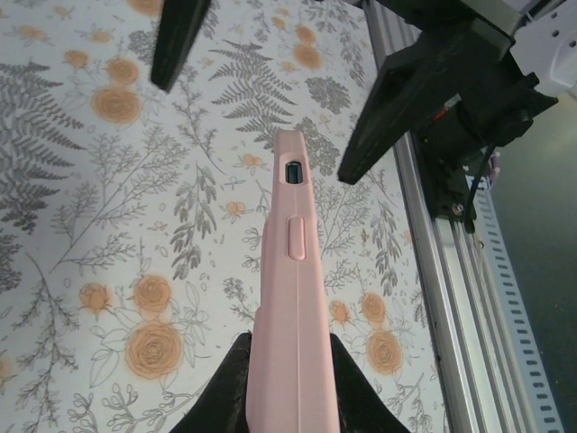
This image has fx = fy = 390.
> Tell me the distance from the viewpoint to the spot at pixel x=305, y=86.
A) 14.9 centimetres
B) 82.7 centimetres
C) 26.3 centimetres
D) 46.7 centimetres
D
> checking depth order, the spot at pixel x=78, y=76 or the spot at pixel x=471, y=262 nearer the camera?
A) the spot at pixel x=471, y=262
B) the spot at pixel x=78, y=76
B
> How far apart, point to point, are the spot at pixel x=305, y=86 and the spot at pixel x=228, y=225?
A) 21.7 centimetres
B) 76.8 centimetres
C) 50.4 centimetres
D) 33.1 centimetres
A
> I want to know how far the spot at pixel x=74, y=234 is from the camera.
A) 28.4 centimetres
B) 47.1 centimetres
A
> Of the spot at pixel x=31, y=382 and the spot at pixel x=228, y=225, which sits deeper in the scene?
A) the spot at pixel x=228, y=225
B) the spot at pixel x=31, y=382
A
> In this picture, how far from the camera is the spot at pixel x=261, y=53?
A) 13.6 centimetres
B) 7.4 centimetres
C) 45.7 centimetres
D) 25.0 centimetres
C
